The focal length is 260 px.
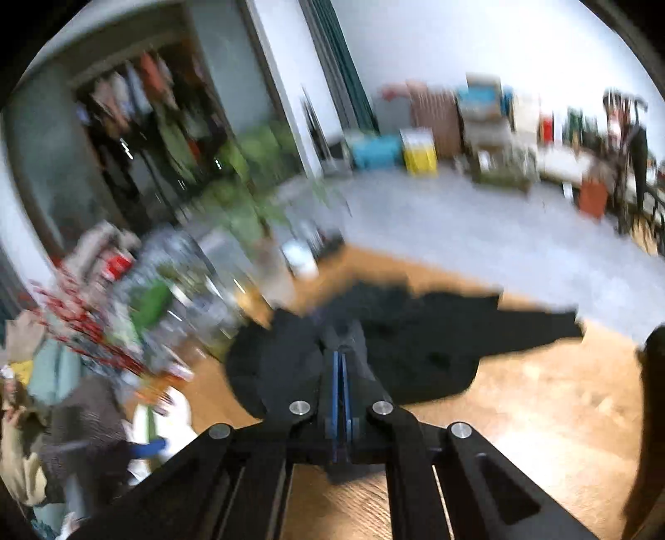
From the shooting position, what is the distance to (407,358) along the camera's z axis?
1.223 ft

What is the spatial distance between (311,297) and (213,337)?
8.76 inches

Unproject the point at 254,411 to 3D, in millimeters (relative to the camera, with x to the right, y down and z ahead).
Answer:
(-131, 190, 364)

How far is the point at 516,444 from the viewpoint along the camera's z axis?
244 millimetres

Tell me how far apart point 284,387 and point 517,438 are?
0.357 metres

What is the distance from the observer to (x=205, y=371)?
46.7 centimetres

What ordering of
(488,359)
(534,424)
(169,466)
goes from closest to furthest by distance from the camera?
(169,466) → (534,424) → (488,359)

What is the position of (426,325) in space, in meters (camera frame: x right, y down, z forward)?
(0.151, 0.057, 0.408)

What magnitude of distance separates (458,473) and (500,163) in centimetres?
234.4

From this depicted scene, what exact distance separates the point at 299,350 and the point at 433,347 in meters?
0.212

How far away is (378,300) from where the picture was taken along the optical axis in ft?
1.548

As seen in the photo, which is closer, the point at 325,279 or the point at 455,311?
the point at 455,311

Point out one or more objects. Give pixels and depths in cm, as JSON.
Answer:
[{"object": "black garment", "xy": [416, 337], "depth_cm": 39.6}, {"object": "table", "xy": [520, 399], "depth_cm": 28.8}]

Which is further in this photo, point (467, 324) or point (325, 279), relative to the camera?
point (325, 279)

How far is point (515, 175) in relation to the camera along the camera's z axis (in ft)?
5.045

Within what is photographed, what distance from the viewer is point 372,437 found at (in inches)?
2.84

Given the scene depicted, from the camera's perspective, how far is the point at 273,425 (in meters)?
0.074

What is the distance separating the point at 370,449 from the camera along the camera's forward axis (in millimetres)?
68
